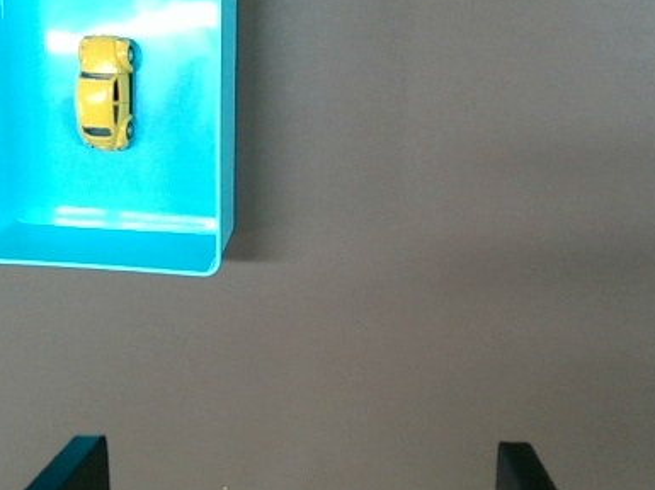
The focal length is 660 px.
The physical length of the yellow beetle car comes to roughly 10.3 cm.
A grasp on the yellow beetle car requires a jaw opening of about 4.7 cm.
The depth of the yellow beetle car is 58.9 cm.
